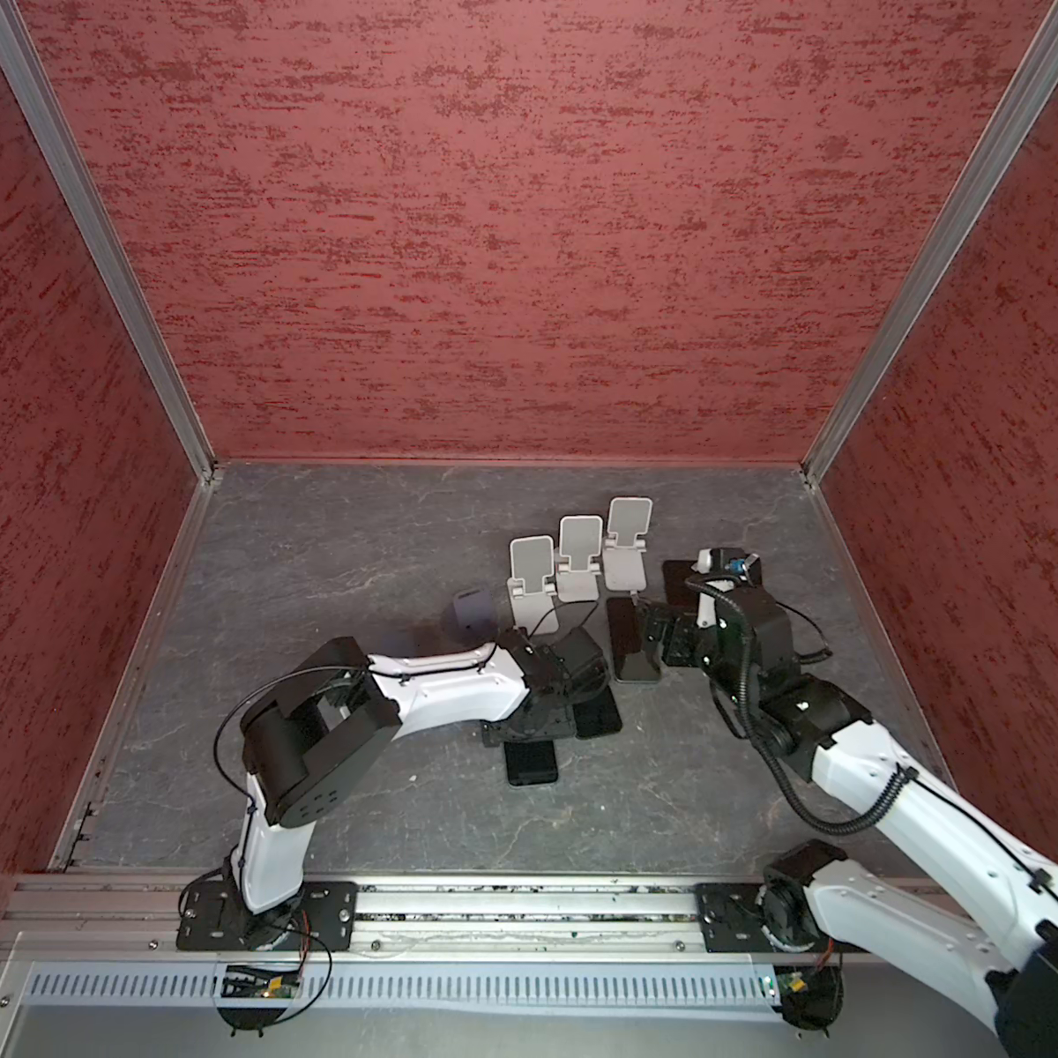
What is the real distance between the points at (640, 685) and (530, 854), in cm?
28.7
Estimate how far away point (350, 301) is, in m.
0.988
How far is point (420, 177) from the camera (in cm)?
84.6
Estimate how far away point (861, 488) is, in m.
1.136
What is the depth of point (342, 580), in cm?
106.8
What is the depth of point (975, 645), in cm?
87.3
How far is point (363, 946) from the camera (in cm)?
74.1
